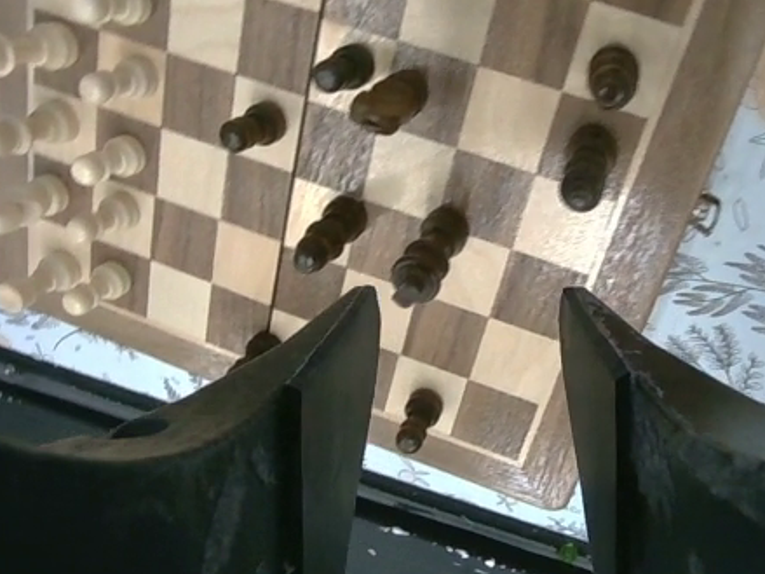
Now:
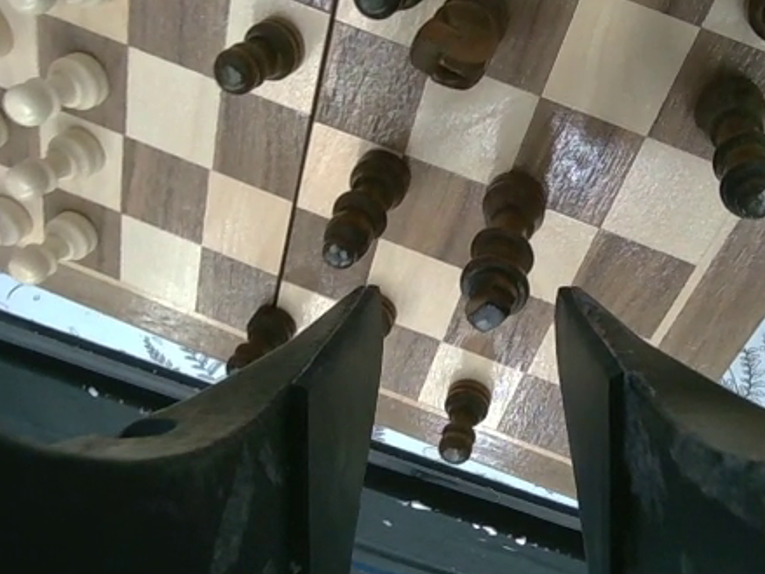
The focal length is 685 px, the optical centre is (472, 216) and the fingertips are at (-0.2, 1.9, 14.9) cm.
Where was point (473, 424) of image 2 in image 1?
[426, 425]
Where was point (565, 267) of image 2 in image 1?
[488, 282]
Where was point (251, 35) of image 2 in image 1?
[249, 113]
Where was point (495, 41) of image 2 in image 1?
[413, 105]
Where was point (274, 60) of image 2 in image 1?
[264, 129]
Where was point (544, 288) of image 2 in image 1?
[475, 301]
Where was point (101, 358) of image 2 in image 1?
[129, 407]
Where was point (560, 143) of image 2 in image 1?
[475, 185]
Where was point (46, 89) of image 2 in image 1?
[101, 159]
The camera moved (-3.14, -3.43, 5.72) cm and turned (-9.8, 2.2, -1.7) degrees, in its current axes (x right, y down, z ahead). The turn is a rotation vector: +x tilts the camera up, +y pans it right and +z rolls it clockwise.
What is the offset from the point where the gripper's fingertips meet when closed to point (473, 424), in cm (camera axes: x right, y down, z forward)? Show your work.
Match in image 1: (426, 425)
Lens distortion: small
With the camera's turn undone = (426, 425) rotated by (9.8, -2.2, 1.7) degrees = (397, 301)
Disparity in y = 301 − 424 = -123 px
Pixels from centre = 301 − 216 = 85 px
Depth = (focal length × move down − pixels from centre × move ahead) / disparity = (685 × (-3.43) − 85 × 5.72) / (-123) = (-2349.55 − 486.2) / (-123) = -2835.75 / (-123) = 23.1 cm
Right of the camera = (x − centre x) × depth / focal length = (473 − 472) × 23.1 / 685 = 0.0 cm
Down from the camera = (y − centre y) × depth / focal length = (424 − 216) × 23.1 / 685 = 7.0 cm
Offset = (right, down, depth) − fingertips = (0.0, 7.0, 23.1) − (-0.2, 1.9, 14.9) = (0.2, 5.1, 8.2) cm
Between the fingers? no
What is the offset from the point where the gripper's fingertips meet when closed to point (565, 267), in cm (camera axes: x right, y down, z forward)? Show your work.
Match in image 1: (488, 282)
Lens distortion: small
With the camera's turn undone = (488, 282) rotated by (9.8, -2.2, 1.7) degrees = (461, 165)
Disparity in x = 461 − 565 = -104 px
Pixels from centre = 461 − 472 = -11 px
Depth = (focal length × move right − pixels from centre × move ahead) / disparity = (685 × (-3.14) − (-11) × 5.72) / (-104) = (-2150.9 − (-62.92)) / (-104) = -2087.98 / (-104) = 20.1 cm
Right of the camera = (x − centre x) × depth / focal length = (565 − 472) × 20.1 / 685 = 2.7 cm
Down from the camera = (y − centre y) × depth / focal length = (267 − 216) × 20.1 / 685 = 1.5 cm
Offset = (right, down, depth) − fingertips = (2.7, 1.5, 20.1) − (-0.2, 1.9, 14.9) = (2.9, -0.4, 5.2) cm
Between the fingers? no
